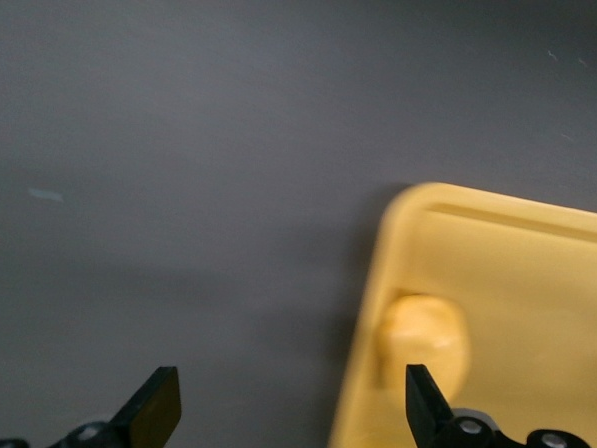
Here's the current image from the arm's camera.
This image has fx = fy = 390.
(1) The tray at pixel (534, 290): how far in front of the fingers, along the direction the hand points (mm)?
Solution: It's 156 millimetres.
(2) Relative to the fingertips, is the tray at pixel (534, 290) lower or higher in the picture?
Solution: The tray at pixel (534, 290) is higher in the picture.
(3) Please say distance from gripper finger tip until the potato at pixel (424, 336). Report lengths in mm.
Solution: About 155 millimetres.
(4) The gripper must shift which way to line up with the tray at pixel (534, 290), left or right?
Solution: Right, judging by the image.
